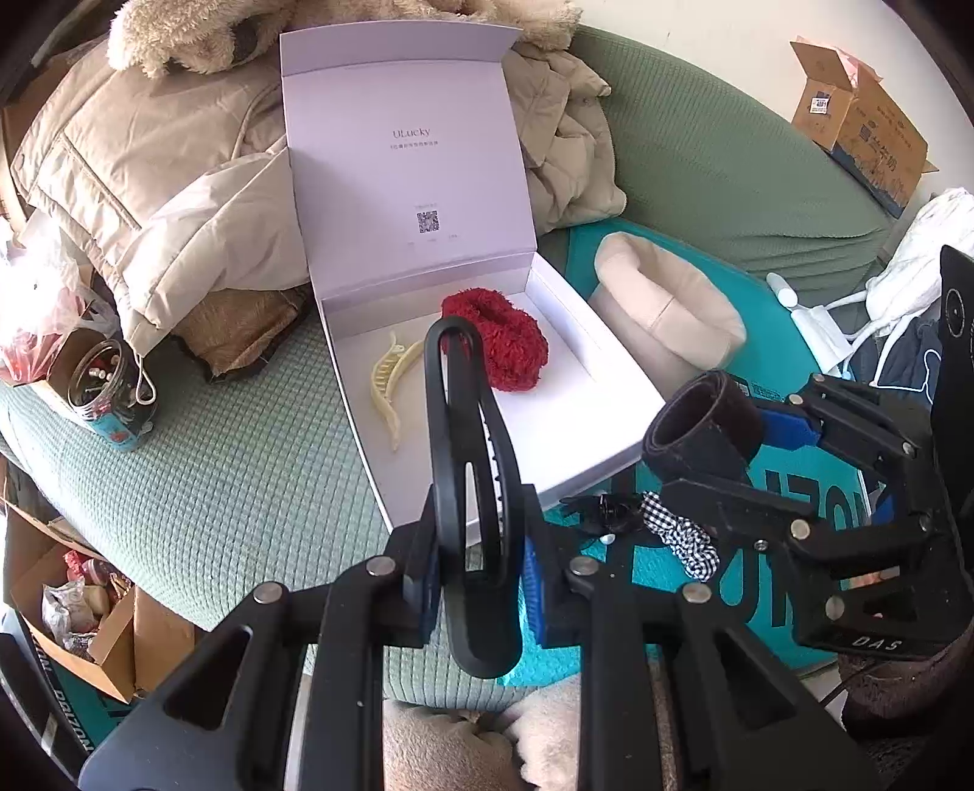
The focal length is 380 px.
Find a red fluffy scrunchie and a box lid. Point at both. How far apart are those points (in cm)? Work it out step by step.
Red fluffy scrunchie: at (515, 347), depth ≈ 29.9 cm
Box lid: at (407, 163), depth ≈ 29.2 cm
Gap across the image ≈ 19.7 cm
Depth gap = 29.9 - 29.2 = 0.7 cm
Total distance = √(gap across the image² + depth gap²) = √(19.7² + 0.7²) = 19.7 cm
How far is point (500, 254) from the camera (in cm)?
36.0
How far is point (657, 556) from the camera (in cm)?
26.4
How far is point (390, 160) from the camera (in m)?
0.28
